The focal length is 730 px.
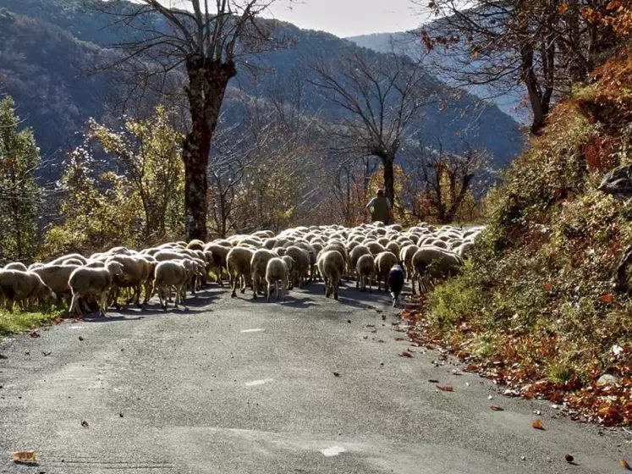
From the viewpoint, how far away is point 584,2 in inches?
628

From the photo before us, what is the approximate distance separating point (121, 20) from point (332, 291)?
36.6 feet

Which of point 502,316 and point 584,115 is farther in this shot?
point 584,115

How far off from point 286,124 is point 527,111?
22.6m

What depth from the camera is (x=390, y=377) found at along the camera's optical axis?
9.04 m

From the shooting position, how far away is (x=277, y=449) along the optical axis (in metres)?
6.12

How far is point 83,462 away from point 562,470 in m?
3.83

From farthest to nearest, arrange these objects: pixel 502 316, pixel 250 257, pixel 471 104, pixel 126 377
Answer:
pixel 471 104 > pixel 250 257 > pixel 502 316 > pixel 126 377

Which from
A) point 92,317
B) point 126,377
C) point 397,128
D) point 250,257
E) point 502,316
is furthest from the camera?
point 397,128

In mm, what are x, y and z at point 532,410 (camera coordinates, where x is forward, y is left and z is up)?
(7785, -2303, -1849)

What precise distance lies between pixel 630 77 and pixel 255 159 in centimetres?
2311

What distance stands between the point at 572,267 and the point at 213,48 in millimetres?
15503

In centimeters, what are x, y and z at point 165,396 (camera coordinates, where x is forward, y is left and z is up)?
(773, 159, -168)

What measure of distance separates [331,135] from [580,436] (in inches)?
1221

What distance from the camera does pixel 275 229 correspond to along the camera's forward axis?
38156 millimetres

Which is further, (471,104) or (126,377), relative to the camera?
(471,104)

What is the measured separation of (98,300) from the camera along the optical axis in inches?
609

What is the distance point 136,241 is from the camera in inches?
1230

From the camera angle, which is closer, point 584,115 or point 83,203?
point 584,115

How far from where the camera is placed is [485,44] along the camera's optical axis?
17.4 metres

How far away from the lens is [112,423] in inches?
260

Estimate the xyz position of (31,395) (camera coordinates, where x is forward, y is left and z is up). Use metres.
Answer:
(7.47, 2.90, -1.62)

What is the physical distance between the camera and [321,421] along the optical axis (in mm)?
7102
